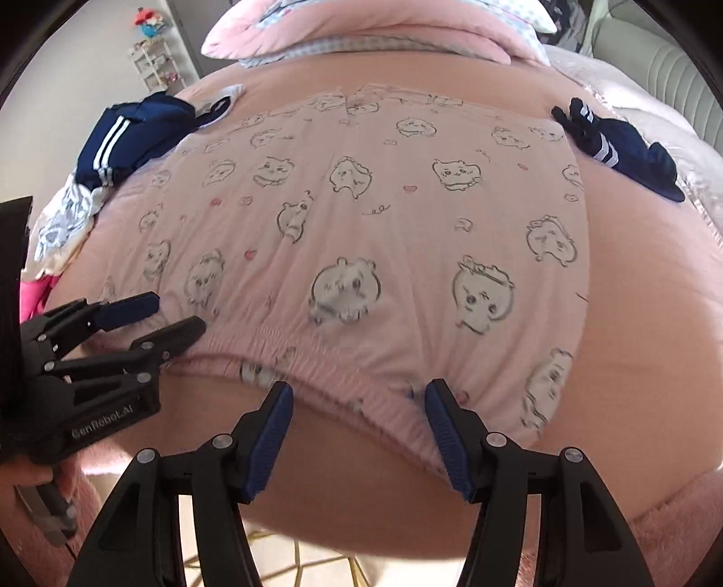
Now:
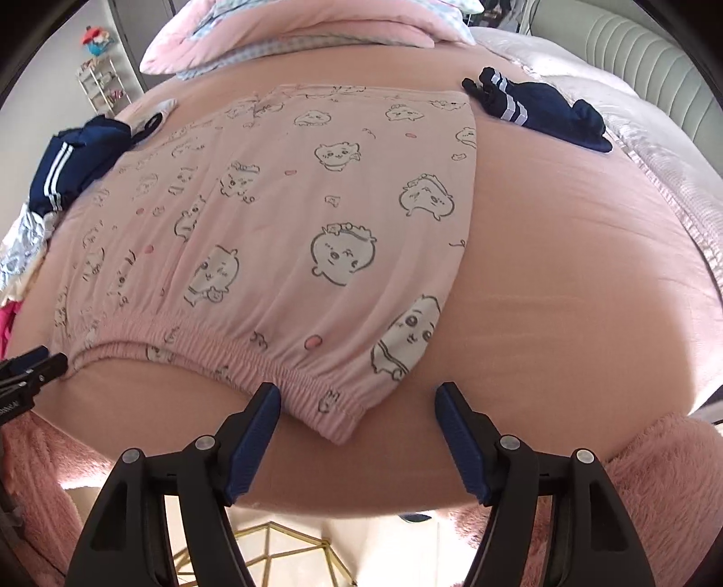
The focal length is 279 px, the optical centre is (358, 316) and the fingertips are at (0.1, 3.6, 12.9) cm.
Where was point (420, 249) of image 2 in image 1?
[552, 299]
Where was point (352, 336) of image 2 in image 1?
[493, 388]
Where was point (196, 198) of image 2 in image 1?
[301, 194]
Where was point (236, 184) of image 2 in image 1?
[350, 186]
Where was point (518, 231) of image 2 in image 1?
[624, 287]
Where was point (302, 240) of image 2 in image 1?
[441, 266]
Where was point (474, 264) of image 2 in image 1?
[596, 320]
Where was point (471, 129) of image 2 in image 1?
[575, 168]
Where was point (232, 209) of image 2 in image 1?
[350, 215]
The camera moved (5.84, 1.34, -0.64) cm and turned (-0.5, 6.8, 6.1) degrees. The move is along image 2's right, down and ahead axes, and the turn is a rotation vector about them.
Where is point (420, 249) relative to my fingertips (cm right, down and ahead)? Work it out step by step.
Match in image 1: (552, 299)
Lens distortion: too large to triangulate
Depth by eye ≈ 14.9 cm
Right of the camera ≈ 3.4 cm
Down from the camera ≈ -3.8 cm
From the fingertips = (right, down, depth) − fingertips = (3.4, -3.8, 14.9) − (0.1, 3.6, 12.9) = (3.3, -7.4, 2.0) cm
Would closing now pinch that exact spot? no
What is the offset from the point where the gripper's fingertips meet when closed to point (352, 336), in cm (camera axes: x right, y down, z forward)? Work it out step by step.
Match in image 1: (493, 388)
Lens distortion: too large to triangulate
Depth by eye ≈ 13.0 cm
Right of the camera = (x − centre x) × depth ÷ focal length = (352 − 358) × 13.0 ÷ 279 = -0.3 cm
Down from the camera = (y − centre y) × depth ÷ focal length = (336 − 316) × 13.0 ÷ 279 = 0.9 cm
From the fingertips = (right, down, depth) − fingertips = (-0.3, 0.9, 13.0) − (0.1, 3.6, 12.9) = (-0.4, -2.7, 0.1) cm
Would closing now pinch that exact spot? no
